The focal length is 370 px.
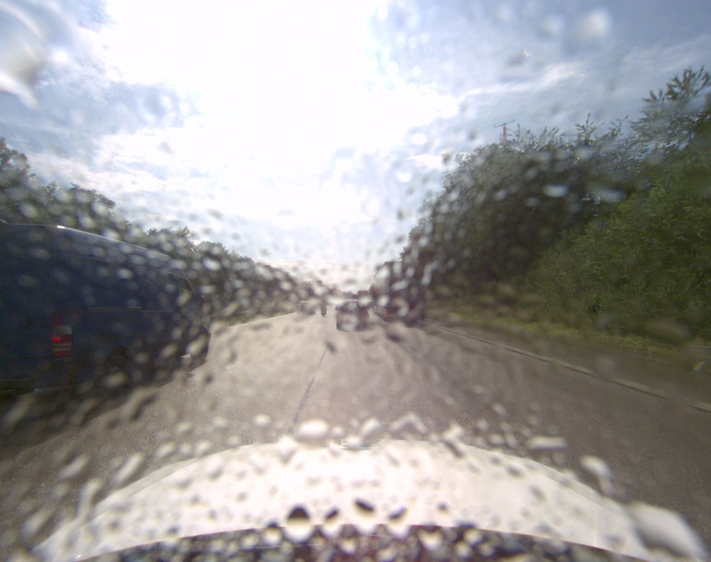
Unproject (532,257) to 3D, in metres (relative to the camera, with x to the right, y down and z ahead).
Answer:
(15.88, -2.00, 34.17)

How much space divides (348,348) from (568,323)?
1294 cm

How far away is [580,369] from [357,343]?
23.6ft

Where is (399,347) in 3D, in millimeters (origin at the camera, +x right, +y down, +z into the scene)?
(1401, 2097, 11866)

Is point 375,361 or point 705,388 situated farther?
point 375,361

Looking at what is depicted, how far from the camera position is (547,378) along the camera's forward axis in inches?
276

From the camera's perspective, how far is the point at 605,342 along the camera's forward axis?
11.9 metres

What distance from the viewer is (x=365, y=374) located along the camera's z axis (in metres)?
7.59

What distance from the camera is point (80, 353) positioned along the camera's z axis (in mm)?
5036

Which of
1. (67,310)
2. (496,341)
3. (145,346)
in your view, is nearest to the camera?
(67,310)

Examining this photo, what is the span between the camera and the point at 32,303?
4368 millimetres

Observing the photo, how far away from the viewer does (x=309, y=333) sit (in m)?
17.6

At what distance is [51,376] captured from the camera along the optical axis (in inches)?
175

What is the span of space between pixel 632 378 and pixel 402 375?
422 centimetres

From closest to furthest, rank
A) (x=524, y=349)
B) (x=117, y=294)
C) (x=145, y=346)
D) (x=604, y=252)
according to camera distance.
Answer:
(x=117, y=294)
(x=145, y=346)
(x=524, y=349)
(x=604, y=252)

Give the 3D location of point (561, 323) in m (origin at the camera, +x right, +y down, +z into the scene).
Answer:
(10.48, 2.18, 19.27)

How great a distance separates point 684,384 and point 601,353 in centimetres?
384

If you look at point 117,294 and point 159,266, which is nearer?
point 117,294

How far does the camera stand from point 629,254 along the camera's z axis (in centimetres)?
1504

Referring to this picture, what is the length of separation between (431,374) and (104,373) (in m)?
5.80

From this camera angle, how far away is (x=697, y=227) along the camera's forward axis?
13.3 metres

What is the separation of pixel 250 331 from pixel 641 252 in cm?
1743

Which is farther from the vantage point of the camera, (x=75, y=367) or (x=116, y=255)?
(x=116, y=255)
